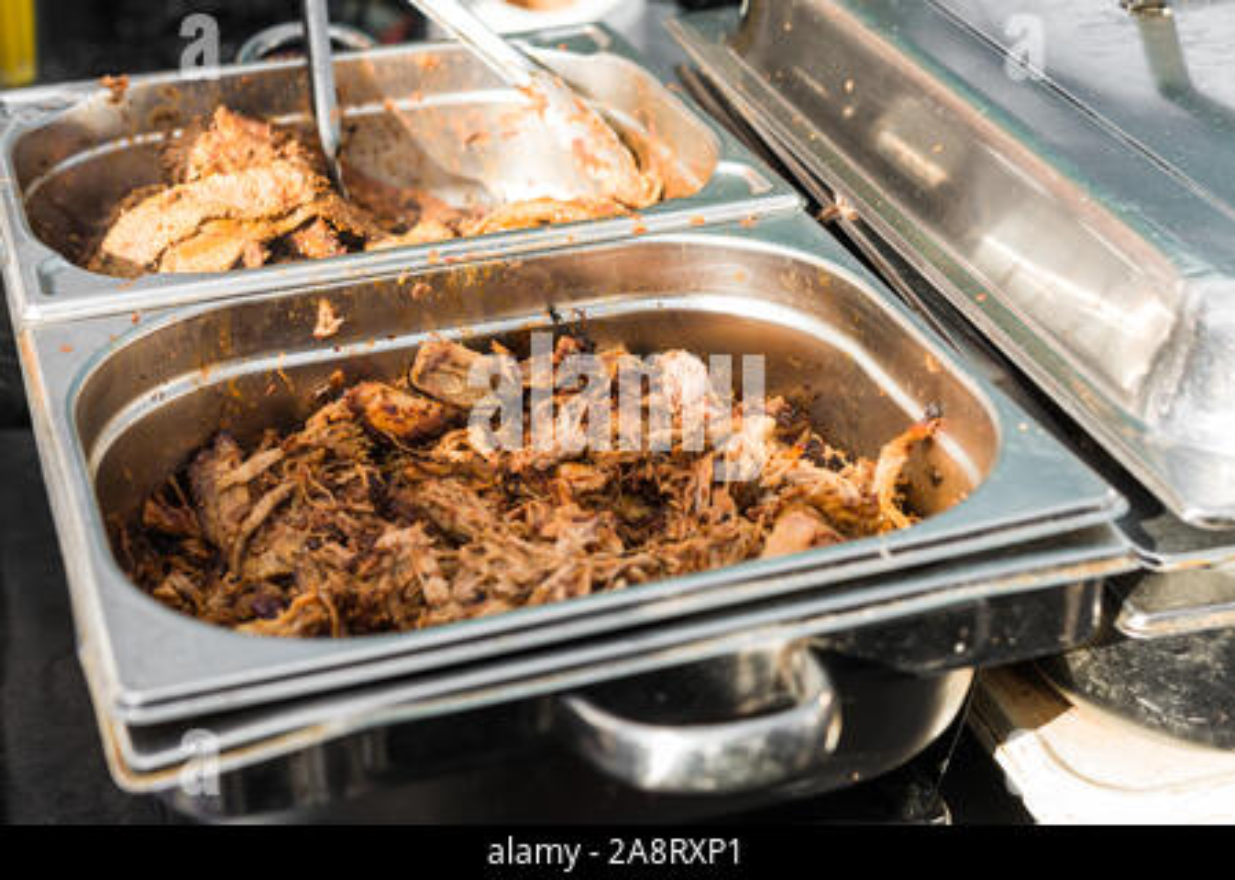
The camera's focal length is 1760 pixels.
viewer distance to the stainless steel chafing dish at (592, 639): 0.521 m
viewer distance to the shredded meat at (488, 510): 0.624 m
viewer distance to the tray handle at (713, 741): 0.501 m
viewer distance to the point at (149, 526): 0.626 m
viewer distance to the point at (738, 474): 0.639 m
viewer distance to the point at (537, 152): 0.858 m
